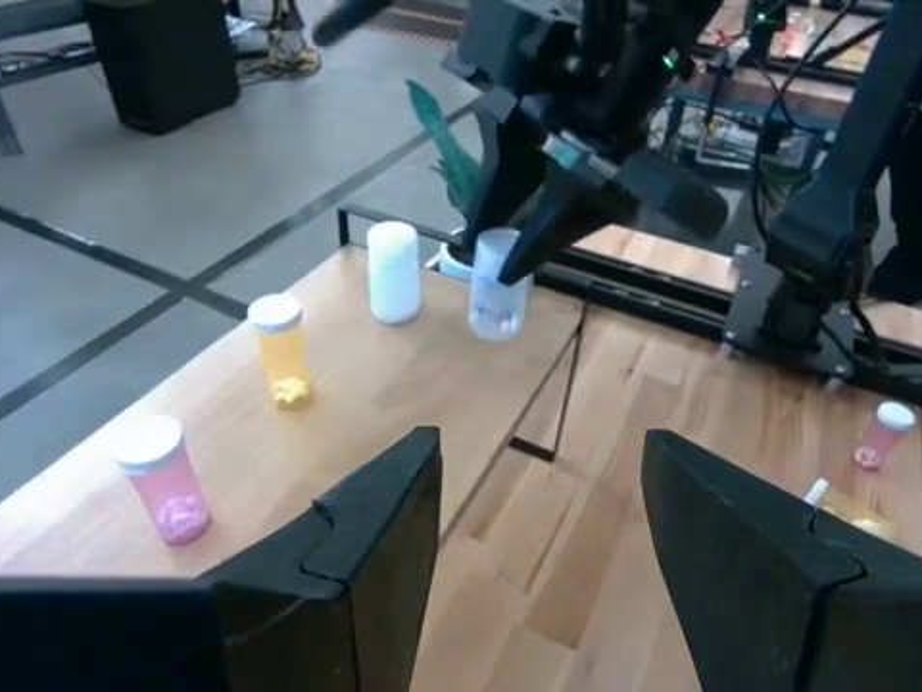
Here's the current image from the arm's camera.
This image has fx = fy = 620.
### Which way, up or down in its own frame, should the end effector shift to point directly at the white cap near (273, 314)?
down

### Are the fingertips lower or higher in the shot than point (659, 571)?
higher

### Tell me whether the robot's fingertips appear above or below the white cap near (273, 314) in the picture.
below

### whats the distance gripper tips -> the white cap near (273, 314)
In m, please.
0.253 m

